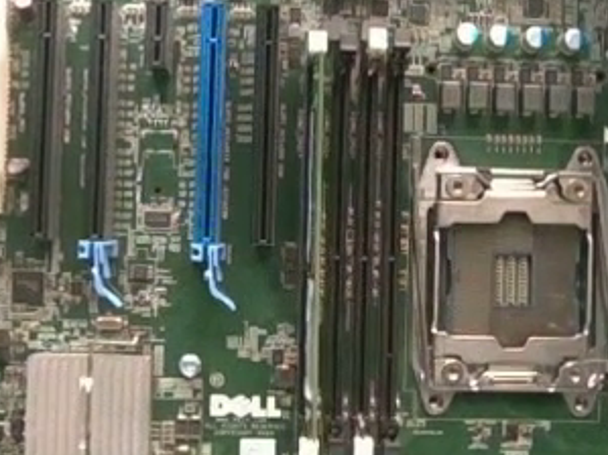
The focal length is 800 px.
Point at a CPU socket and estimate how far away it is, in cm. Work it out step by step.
Location: (505, 271)
Edges: (511, 169), (511, 393)
Apparent span = 393 - 169 = 224 px
True span ≈ 8.4 cm
Depth = focal length * true span / apparent span = 800 * 8.4 / 224 = 30.0 cm
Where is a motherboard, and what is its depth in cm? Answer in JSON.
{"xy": [336, 196], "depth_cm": 30.4}
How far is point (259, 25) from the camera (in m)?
0.299
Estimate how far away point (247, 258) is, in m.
0.304
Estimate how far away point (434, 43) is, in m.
0.309
